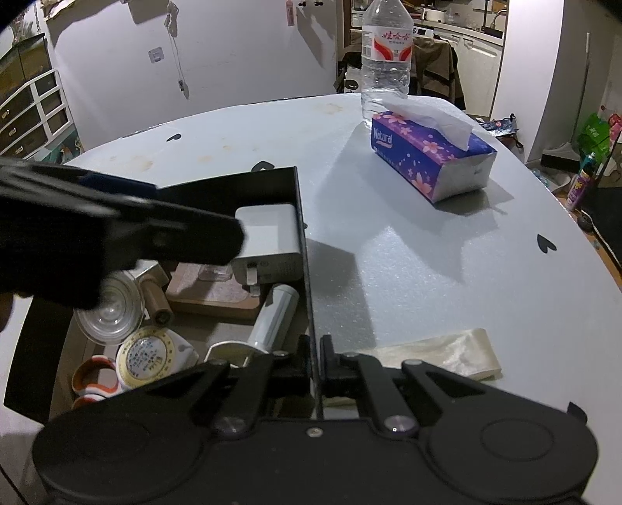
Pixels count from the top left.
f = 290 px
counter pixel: column 408, row 272
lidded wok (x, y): lidded wok not found
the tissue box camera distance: 235 mm
